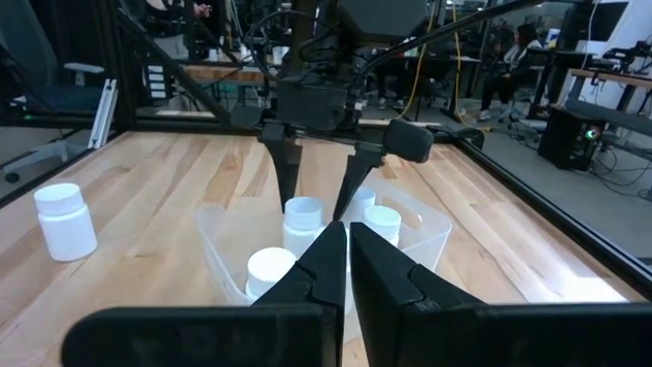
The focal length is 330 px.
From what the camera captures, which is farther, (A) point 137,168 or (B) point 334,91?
(A) point 137,168

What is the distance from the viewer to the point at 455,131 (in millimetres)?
792

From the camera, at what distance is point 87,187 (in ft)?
1.588

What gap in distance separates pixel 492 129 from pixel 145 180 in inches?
175.01

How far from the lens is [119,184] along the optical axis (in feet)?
1.631

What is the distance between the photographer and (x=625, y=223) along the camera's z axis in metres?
2.373

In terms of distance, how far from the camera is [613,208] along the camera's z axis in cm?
255.7

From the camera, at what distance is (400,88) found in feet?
13.488

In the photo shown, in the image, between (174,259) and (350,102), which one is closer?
(350,102)

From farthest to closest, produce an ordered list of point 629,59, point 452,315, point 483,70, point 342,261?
point 483,70 > point 629,59 > point 342,261 > point 452,315

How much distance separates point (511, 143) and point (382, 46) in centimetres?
421.6

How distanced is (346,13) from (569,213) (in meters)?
0.436

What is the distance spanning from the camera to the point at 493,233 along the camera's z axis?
17.38 inches

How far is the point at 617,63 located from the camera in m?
3.392

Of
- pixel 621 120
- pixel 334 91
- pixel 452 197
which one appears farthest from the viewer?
pixel 621 120

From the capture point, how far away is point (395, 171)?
2.015ft

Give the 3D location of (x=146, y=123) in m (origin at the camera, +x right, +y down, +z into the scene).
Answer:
(-0.391, -0.131, 0.727)

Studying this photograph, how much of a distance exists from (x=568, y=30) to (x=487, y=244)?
435.3 cm

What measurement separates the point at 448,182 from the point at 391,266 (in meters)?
0.544

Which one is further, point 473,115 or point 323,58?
point 473,115

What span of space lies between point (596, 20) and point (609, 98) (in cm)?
83.2

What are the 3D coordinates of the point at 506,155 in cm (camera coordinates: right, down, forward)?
(189.2, -29.7, 353.2)

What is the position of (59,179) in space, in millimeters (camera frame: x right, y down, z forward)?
(-403, -5, 499)
